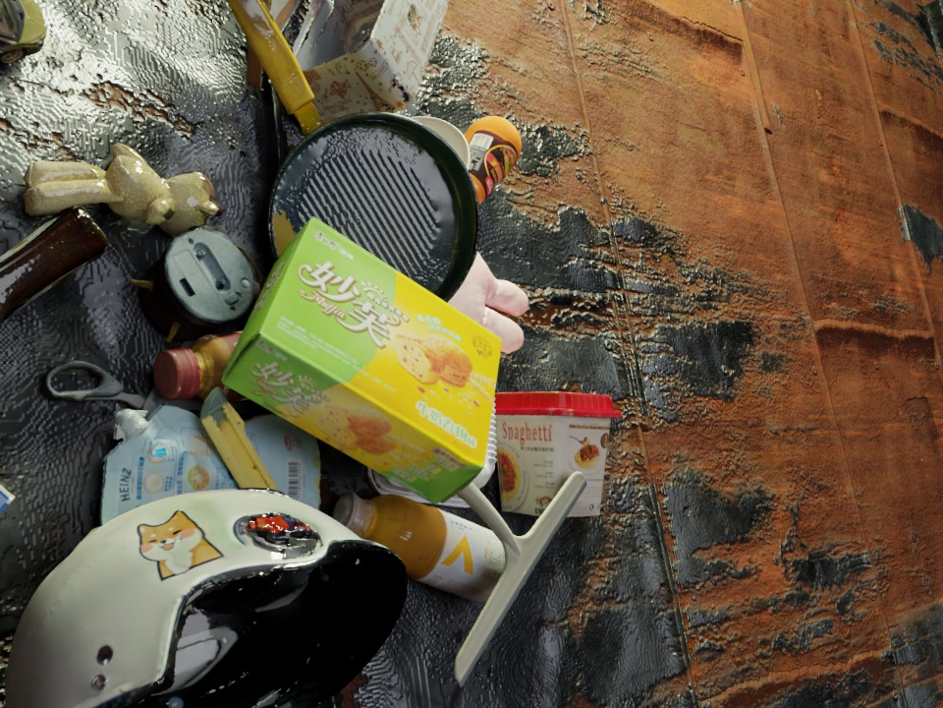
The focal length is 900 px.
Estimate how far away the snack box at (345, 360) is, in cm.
74.1
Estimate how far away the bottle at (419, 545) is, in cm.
82.1
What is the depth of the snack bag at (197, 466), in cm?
71.9
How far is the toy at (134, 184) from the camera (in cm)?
73.0
